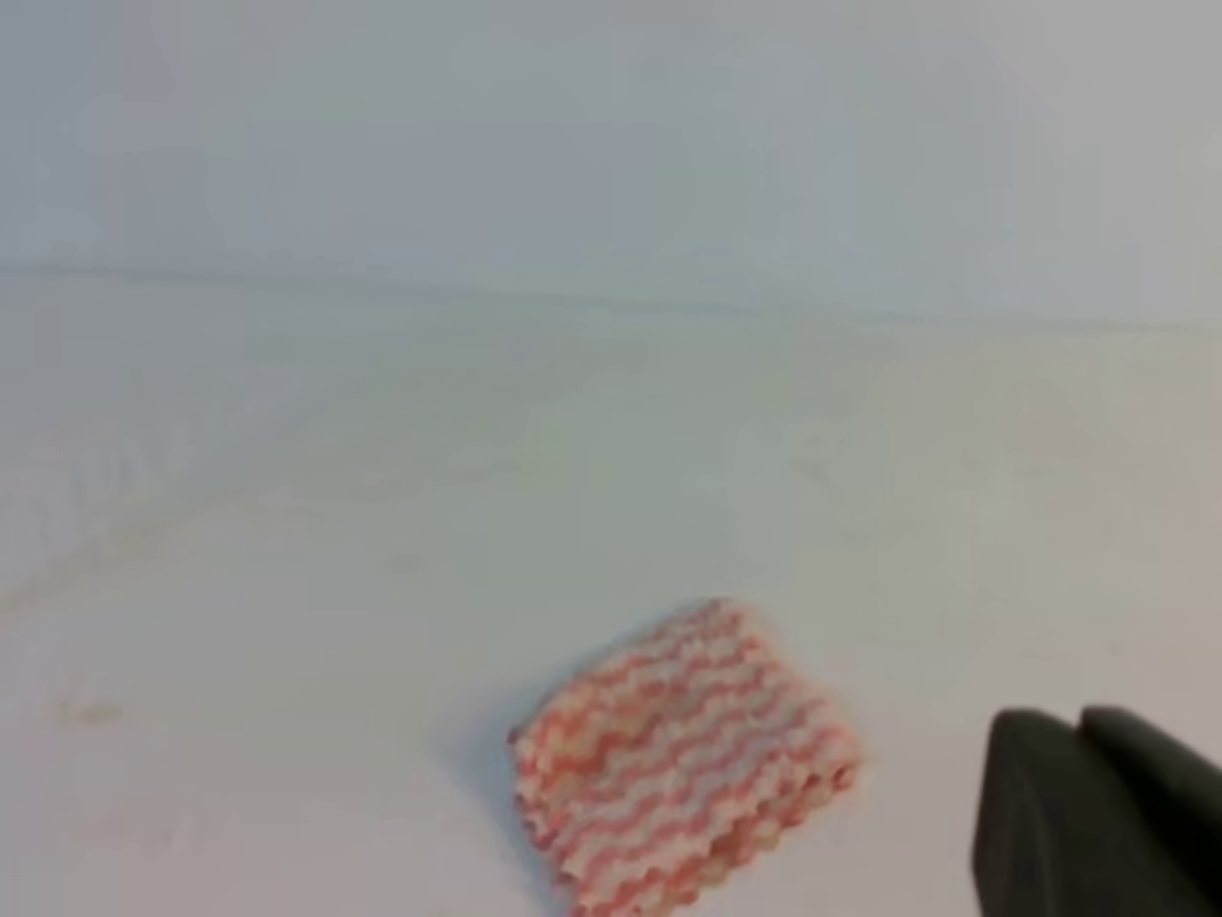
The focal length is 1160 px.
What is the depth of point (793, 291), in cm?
57.3
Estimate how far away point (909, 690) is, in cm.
40.8
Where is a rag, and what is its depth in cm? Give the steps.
Pixel: (678, 778)
Edges: (543, 852), (797, 673)
Size in pixels = sqrt((797 - 543)^2 + (852 - 673)^2) = 311 px
True size: about 10.7 cm
Distance from the camera = focal length * true size / size in pixels = 1160 * 10.7 / 311 = 39.9 cm
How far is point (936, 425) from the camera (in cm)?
51.1
